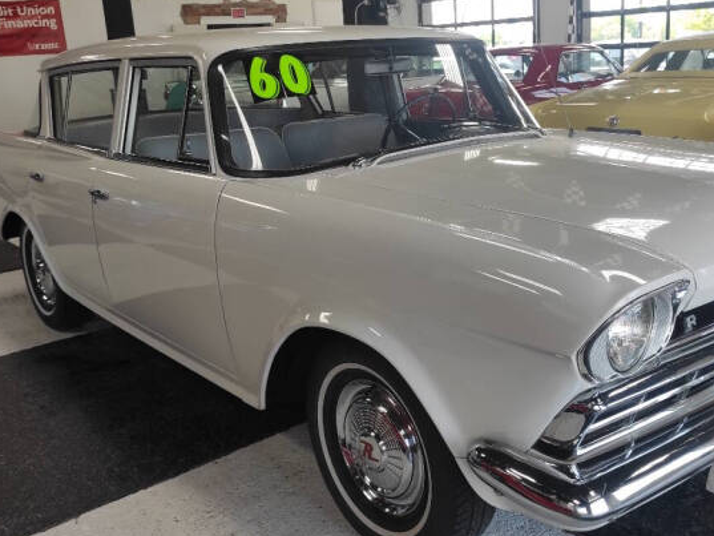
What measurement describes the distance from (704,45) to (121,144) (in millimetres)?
5291

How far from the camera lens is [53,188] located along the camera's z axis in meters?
3.43

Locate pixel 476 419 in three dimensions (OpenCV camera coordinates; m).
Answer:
(0.27, 0.34, 1.69)

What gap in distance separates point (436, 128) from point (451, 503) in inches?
63.2

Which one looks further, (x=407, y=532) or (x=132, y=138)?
(x=132, y=138)

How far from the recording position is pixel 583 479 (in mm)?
1590

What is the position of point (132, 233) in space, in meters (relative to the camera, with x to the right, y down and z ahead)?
(-0.82, -0.13, 2.83)

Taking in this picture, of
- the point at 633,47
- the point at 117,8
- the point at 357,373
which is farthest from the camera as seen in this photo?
the point at 633,47

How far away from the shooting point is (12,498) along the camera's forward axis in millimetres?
2585

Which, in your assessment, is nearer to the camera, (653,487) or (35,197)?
(653,487)

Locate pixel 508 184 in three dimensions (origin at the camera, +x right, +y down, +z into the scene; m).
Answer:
(0.45, -0.25, 2.20)

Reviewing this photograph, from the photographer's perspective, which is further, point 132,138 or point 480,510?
point 132,138

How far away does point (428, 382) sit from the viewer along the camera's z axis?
1751 millimetres

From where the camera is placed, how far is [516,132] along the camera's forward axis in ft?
9.75

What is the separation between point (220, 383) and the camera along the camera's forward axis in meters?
2.61

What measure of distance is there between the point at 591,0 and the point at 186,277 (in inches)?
652

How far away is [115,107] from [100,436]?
1.29m

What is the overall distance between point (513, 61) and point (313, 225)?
7922 mm

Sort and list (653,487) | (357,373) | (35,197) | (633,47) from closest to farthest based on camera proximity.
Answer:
(653,487)
(357,373)
(35,197)
(633,47)

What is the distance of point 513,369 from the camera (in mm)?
1598

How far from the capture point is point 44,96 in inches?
149

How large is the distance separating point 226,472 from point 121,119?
1425 millimetres

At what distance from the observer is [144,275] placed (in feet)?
9.28
